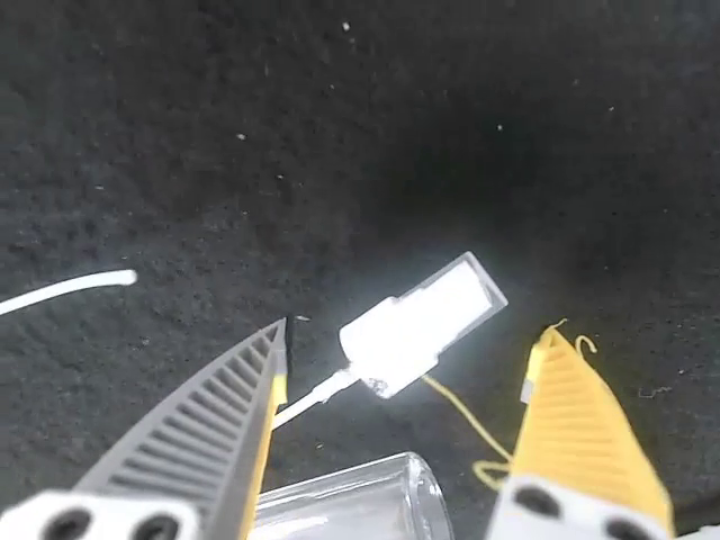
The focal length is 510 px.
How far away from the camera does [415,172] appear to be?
141 millimetres

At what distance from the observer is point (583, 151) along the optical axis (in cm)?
13.2

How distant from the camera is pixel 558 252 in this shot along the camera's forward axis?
0.140 meters

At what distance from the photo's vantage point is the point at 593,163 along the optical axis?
13.2 cm

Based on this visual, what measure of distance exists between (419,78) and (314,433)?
115 mm

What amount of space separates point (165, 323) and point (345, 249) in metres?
0.066

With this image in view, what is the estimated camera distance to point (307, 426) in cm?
17.0

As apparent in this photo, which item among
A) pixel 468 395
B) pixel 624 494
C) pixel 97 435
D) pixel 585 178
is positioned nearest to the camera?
pixel 624 494

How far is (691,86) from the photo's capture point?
0.404 ft

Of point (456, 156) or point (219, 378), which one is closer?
point (219, 378)

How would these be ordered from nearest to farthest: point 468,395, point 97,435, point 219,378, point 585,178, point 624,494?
point 624,494, point 219,378, point 585,178, point 468,395, point 97,435

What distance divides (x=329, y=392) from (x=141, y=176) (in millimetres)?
89

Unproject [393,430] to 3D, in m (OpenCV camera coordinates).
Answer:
(0.015, 0.054, 0.165)

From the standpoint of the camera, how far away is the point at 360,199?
0.145 m

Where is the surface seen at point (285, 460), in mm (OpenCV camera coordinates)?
(-21, 68, 175)

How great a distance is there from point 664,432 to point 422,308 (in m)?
0.082

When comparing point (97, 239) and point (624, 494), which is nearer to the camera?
point (624, 494)

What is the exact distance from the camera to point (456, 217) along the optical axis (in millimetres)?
142

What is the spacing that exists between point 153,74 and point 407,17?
0.241ft

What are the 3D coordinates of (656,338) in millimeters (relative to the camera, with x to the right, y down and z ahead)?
(85, 21, 141)

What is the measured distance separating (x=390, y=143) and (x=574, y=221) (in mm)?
53

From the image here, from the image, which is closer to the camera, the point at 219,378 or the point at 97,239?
the point at 219,378

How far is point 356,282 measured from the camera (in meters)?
0.152
